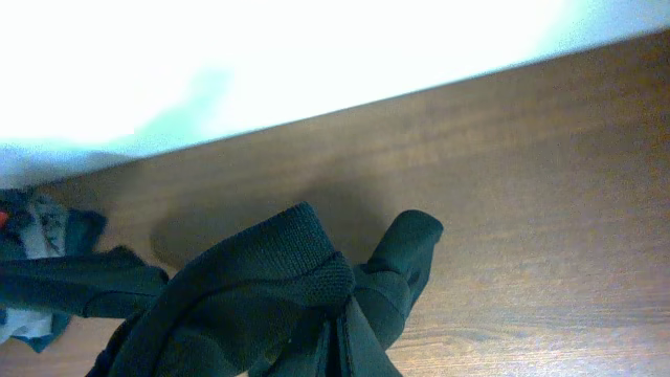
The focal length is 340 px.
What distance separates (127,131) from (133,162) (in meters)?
0.115

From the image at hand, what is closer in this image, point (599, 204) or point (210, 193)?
point (599, 204)

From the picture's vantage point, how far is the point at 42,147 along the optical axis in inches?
26.21

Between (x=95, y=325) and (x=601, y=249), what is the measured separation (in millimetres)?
836

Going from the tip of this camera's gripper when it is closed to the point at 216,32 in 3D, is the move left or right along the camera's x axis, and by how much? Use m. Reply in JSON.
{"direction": "left", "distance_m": 0.158}

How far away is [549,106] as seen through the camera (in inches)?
21.54

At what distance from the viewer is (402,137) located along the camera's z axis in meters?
0.594

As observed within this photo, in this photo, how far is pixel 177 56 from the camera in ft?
1.611

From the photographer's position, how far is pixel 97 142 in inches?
26.53

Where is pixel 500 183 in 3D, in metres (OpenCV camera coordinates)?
(0.261, -0.005, 0.523)

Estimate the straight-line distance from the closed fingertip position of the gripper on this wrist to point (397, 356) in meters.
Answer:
0.442

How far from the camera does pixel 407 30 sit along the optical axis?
49.0cm

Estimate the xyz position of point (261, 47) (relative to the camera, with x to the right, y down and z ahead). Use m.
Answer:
(-0.103, -0.203, 0.493)

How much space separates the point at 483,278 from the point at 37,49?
2.264 feet

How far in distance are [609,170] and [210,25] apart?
59.9 centimetres

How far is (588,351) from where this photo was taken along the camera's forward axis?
1.387ft

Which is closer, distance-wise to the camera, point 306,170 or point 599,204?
point 599,204

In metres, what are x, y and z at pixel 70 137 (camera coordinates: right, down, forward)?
(-0.502, -0.095, 0.646)

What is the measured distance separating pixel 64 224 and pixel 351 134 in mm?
583

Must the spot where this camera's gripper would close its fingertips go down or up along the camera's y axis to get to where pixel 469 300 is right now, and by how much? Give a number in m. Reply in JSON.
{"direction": "down", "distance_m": 0.124}

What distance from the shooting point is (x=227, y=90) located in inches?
22.54

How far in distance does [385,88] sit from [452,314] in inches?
15.25

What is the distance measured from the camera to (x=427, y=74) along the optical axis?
0.586 m

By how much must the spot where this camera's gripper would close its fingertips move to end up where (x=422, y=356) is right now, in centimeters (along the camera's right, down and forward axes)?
(12.5, 19.9, 37.3)

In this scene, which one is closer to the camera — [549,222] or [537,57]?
[549,222]

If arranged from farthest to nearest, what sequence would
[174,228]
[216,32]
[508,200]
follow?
[174,228] > [508,200] > [216,32]

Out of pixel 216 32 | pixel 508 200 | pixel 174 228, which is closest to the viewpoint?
pixel 216 32
